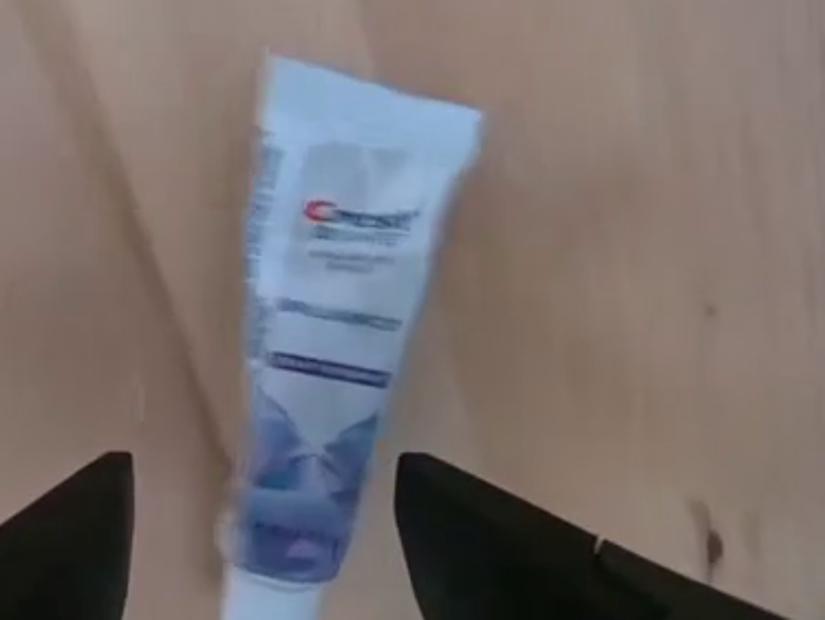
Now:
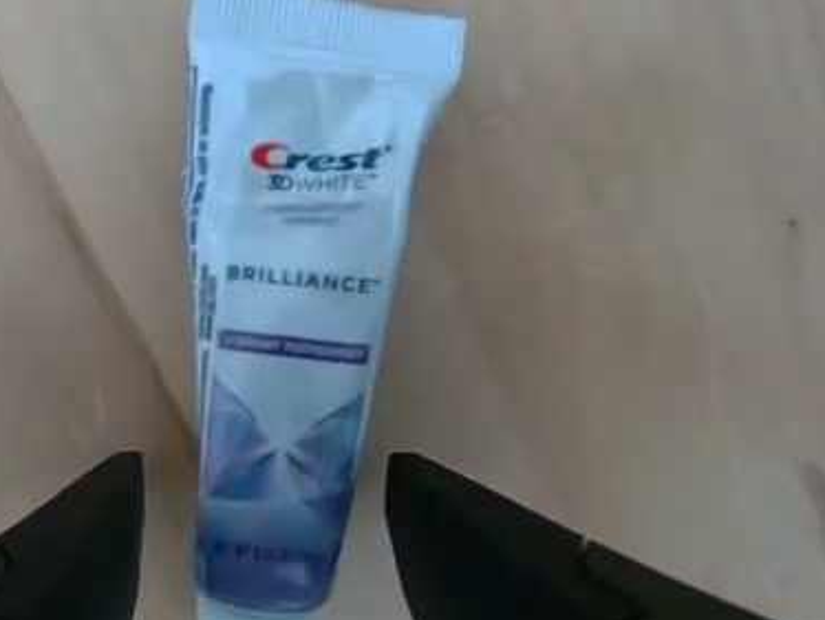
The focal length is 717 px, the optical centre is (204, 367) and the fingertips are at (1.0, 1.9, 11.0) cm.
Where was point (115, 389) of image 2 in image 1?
[155, 381]
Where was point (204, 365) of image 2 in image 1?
[251, 378]
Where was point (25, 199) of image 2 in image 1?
[99, 203]
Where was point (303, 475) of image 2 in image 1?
[329, 473]
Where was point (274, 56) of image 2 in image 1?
[331, 129]
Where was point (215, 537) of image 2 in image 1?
[254, 519]
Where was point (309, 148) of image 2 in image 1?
[353, 208]
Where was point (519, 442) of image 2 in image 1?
[485, 456]
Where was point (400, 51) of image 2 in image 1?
[431, 134]
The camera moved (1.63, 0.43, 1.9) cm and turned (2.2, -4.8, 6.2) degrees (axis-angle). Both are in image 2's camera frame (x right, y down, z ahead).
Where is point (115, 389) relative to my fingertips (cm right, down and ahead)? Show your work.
Match in image 1: (155, 381)
Lens distortion: small
Without the rotation = (155, 381) rotated by (-2.2, 4.8, -6.2) degrees = (218, 410)
Parallax in x = 218 - 115 = 103 px
Pixels from centre = 218 - 204 = 14 px
Depth = (focal length · move right - pixels from centre · move ahead) / parallax = (717 · 1.63 - 14 · 1.9) / 103 = (1168.71 - 26.6) / 103 = 1142.11 / 103 = 11.1 cm
Right of the camera = (x - centre x) · depth / focal length = (115 - 204) · 11.1 / 717 = -1.4 cm
Down from the camera = (y - centre y) · depth / focal length = (389 - 367) · 11.1 / 717 = 0.3 cm
Offset = (right, down, depth) - fingertips = (-1.4, 0.3, 11.1) - (1.0, 1.9, 11.0) = (-2.4, -1.6, 0.1) cm
Between the fingers? maybe
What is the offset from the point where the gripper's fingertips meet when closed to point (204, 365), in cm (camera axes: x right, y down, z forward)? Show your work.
Match in image 1: (251, 378)
Lens distortion: small
Without the rotation = (251, 378) rotated by (-2.2, 4.8, -6.2) degrees = (314, 397)
Parallax in x = 314 - 204 = 110 px
Pixels from centre = 314 - 204 = 110 px
Depth = (focal length · move right - pixels from centre · move ahead) / parallax = (717 · 1.63 - 110 · 1.9) / 110 = (1168.71 - 209) / 110 = 959.71 / 110 = 8.7 cm
Right of the camera = (x - centre x) · depth / focal length = (204 - 204) · 8.7 / 717 = 0.0 cm
Down from the camera = (y - centre y) · depth / focal length = (365 - 367) · 8.7 / 717 = 0.0 cm
Offset = (right, down, depth) - fingertips = (0.0, 0.0, 8.7) - (1.0, 1.9, 11.0) = (-1.0, -1.9, -2.3) cm
Between the fingers? no
